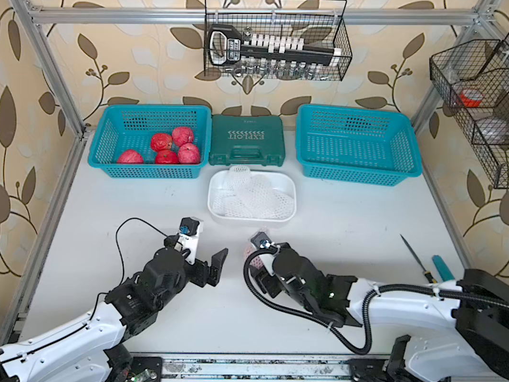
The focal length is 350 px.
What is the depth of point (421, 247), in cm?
94.5
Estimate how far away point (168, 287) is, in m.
0.639
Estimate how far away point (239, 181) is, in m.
1.010
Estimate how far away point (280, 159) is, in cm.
109.5
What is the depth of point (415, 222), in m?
0.992
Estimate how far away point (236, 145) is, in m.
1.115
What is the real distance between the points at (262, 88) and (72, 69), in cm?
59.9
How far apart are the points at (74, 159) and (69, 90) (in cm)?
23.6
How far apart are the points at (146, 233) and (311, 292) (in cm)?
33.1
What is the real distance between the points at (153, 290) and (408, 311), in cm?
40.8
